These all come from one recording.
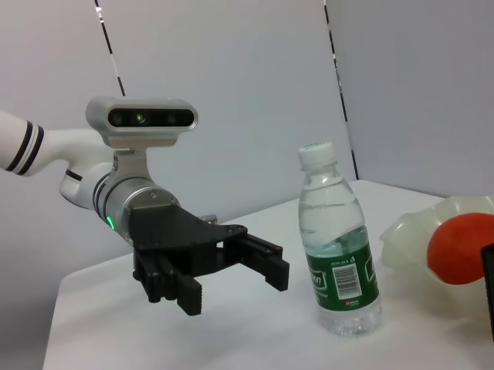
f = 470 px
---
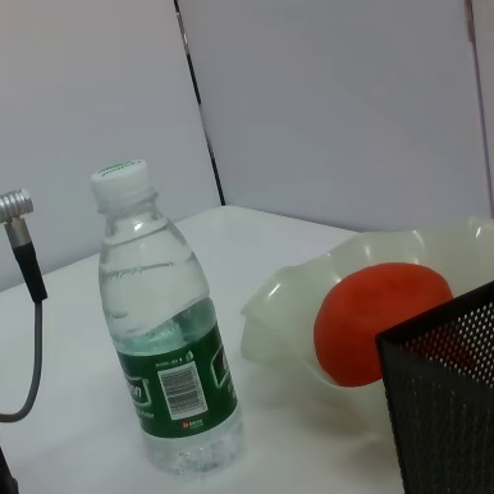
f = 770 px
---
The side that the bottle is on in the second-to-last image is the right.
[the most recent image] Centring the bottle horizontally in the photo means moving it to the right.
